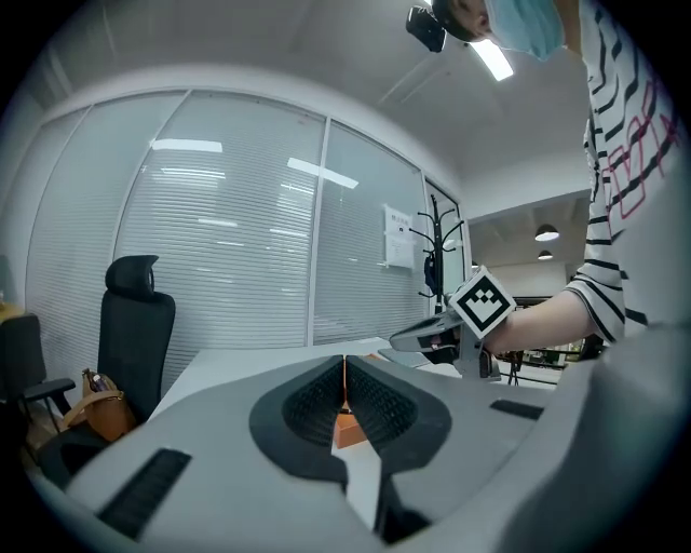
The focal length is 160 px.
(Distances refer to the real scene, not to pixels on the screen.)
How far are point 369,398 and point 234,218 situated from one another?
0.916 m

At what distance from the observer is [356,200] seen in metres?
1.076

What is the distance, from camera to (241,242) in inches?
28.24

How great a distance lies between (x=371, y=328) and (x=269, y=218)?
0.924 m

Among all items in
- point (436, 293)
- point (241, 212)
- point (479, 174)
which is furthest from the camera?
point (479, 174)

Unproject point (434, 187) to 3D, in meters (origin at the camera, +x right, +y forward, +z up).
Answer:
(1.115, 1.747, 1.118)

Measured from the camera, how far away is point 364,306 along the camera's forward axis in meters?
1.050

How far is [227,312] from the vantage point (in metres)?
0.668

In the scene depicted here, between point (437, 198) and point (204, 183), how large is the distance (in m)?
2.270

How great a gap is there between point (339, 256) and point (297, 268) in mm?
269

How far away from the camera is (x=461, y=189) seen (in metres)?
2.072

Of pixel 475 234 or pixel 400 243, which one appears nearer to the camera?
pixel 400 243

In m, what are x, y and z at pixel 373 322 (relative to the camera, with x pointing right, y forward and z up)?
(0.187, 1.076, -0.312)

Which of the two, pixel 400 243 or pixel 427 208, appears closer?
pixel 400 243

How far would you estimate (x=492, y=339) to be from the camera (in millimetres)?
180

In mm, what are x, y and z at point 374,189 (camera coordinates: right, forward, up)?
(221, 1162, 672)

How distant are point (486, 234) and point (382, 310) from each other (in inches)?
114.87

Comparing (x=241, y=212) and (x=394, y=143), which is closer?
(x=241, y=212)

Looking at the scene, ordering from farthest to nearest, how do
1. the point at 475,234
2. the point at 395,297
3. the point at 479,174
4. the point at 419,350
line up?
the point at 475,234 > the point at 479,174 > the point at 395,297 > the point at 419,350

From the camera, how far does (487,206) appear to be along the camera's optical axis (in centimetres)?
178.8

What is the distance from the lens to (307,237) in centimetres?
88.8

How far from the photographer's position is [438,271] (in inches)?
40.71

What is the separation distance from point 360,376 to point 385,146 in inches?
69.40
